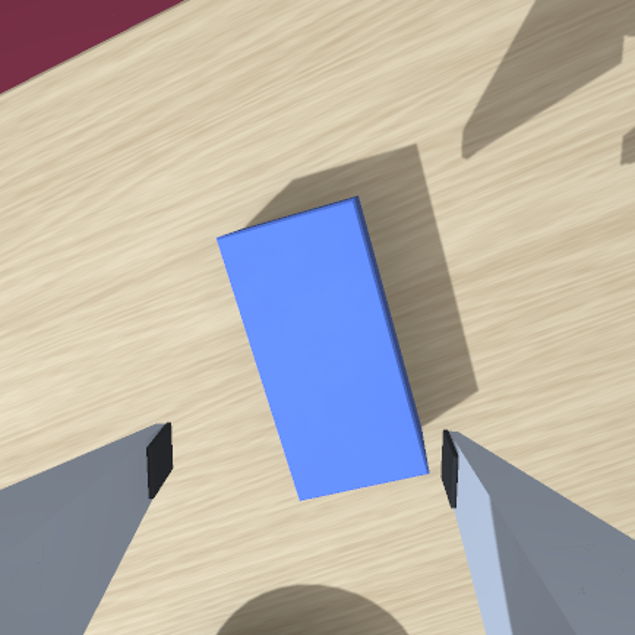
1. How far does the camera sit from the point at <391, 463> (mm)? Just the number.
255
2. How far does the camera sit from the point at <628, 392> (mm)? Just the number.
284
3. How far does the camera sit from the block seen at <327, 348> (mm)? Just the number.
245
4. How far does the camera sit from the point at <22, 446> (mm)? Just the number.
333
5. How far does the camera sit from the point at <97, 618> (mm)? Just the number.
357
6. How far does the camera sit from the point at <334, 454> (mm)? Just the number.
258
